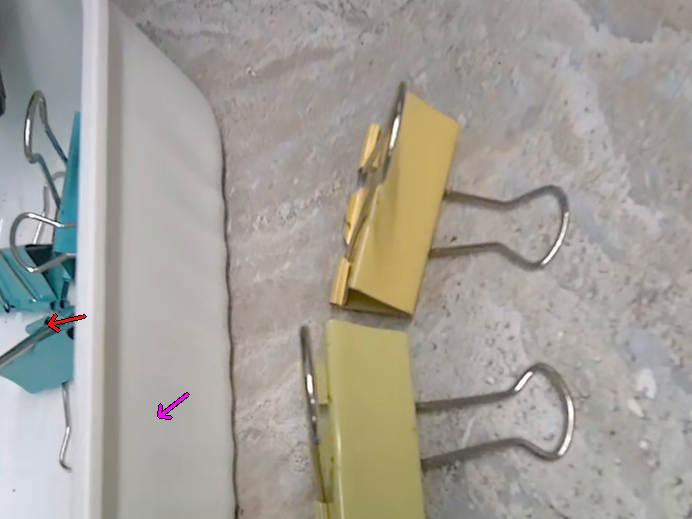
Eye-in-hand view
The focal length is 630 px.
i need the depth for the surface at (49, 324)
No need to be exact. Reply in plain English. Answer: 24 cm from the camera.
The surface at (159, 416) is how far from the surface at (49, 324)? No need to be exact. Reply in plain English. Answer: About 11 cm, straight-line.
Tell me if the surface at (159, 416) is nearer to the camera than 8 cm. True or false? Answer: False
